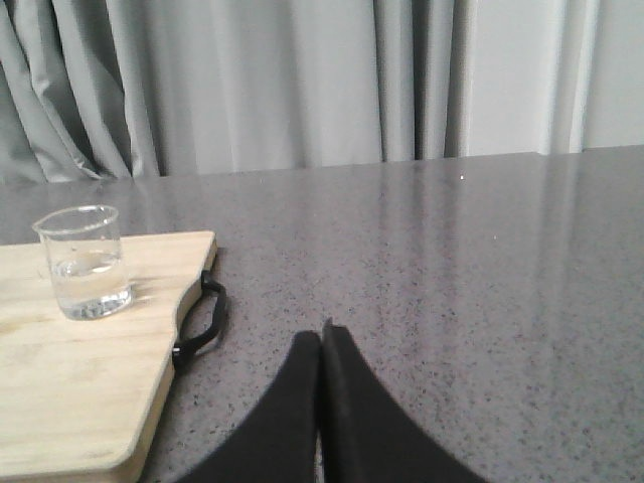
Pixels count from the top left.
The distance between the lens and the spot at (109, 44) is 701 mm.
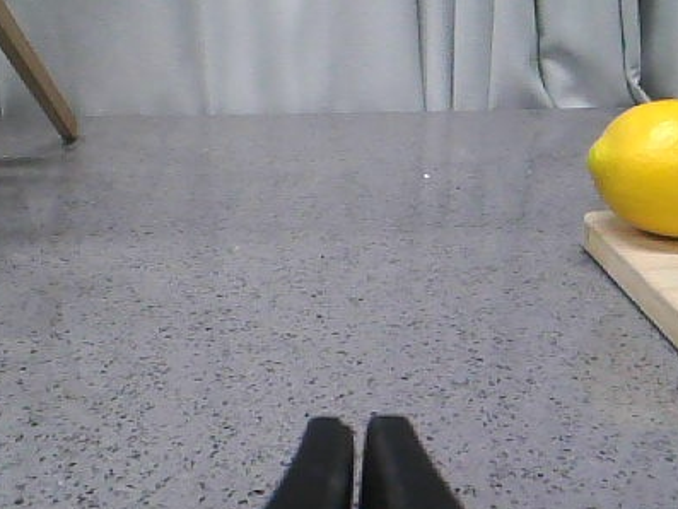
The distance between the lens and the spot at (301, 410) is 305 mm.
